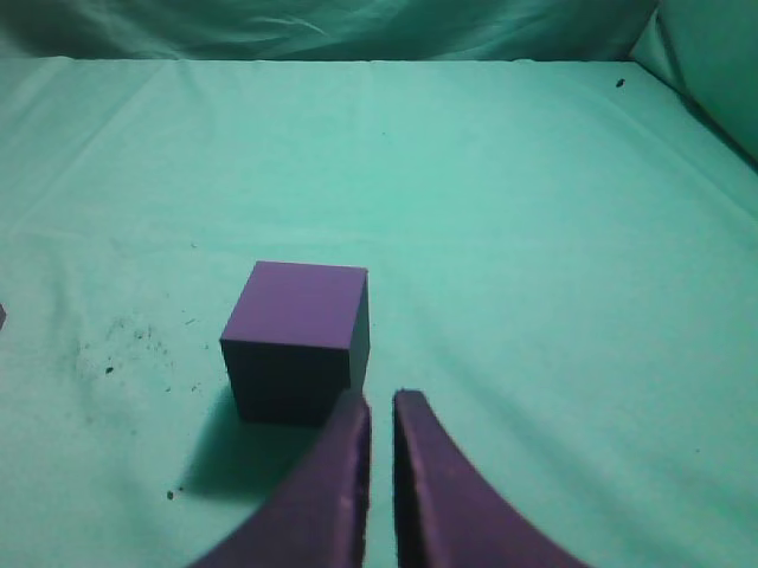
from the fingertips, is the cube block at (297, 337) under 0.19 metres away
Yes
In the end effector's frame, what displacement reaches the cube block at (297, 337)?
Left 0.031 metres / down 0.057 metres / forward 0.110 metres
